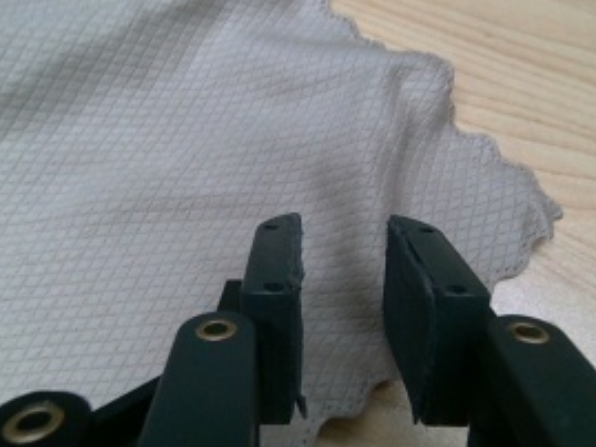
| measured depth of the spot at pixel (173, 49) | 145 millimetres. |
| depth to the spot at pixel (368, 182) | 110 millimetres. |
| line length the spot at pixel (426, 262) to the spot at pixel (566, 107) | 95 millimetres. |
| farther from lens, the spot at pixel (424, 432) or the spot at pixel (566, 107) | The spot at pixel (566, 107). |
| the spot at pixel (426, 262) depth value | 79 millimetres. |
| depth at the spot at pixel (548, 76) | 147 millimetres. |
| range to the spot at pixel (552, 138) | 137 millimetres. |
